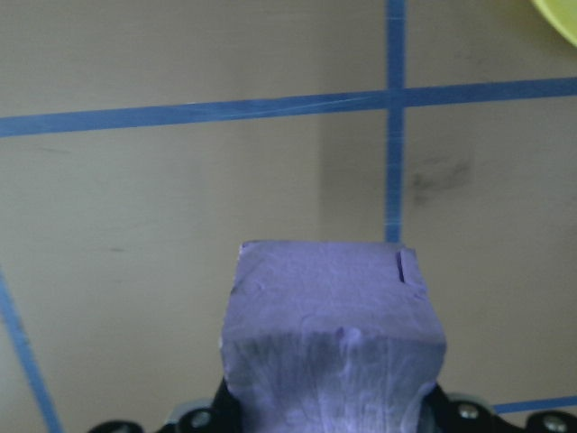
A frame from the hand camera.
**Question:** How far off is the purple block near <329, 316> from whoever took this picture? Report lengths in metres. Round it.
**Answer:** Its depth is about 0.11 metres.

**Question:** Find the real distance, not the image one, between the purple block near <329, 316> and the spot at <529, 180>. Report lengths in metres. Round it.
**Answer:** The distance is about 0.20 metres.

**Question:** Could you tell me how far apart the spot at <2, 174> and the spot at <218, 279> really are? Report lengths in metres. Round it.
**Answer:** It's about 0.13 metres.

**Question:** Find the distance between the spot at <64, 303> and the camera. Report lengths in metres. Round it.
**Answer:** Estimated at 0.26 metres.

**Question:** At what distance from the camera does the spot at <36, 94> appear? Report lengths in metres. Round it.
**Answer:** It's 0.21 metres away.

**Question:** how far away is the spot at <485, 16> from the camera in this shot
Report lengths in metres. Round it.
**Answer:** 0.21 metres, roughly.

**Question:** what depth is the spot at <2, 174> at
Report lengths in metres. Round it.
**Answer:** Roughly 0.23 metres.

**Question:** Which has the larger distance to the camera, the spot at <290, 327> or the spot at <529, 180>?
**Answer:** The spot at <529, 180> is further.

